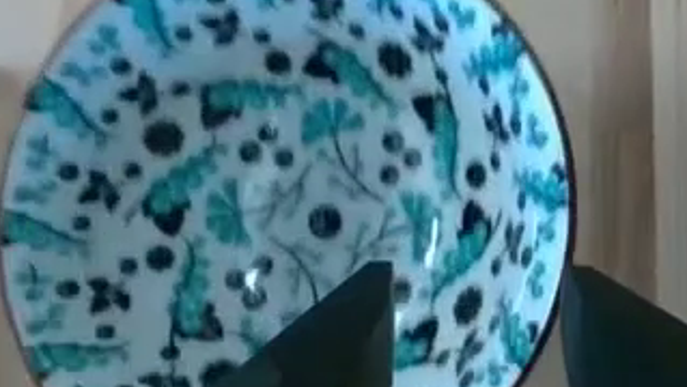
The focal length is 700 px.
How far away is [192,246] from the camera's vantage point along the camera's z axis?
186 mm

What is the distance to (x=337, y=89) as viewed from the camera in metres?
0.180

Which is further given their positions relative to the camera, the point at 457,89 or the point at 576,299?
the point at 457,89

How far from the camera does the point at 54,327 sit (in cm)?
15.8

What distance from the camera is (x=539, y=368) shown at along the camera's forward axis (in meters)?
0.177

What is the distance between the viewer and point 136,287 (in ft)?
0.575

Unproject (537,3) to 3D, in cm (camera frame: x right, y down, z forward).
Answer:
(5.4, -5.3, 19.0)

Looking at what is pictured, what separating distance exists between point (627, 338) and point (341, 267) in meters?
0.112

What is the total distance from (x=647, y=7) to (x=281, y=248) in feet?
0.390

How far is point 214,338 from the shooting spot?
17.9 centimetres

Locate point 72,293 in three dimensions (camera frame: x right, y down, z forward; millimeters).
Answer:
(-60, 22, 163)

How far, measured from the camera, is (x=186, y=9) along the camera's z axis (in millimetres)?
161

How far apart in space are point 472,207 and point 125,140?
84 millimetres

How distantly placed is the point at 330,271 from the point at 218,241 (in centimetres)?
3.0

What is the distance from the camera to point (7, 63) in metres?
0.231

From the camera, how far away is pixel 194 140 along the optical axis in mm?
184

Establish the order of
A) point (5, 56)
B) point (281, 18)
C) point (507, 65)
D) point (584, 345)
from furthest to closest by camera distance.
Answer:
1. point (5, 56)
2. point (281, 18)
3. point (507, 65)
4. point (584, 345)

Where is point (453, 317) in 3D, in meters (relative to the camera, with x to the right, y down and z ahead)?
(0.026, 0.029, 0.161)

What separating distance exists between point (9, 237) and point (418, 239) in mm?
92

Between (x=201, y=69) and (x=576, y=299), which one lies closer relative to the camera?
(x=576, y=299)

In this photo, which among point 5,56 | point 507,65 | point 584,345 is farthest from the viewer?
point 5,56
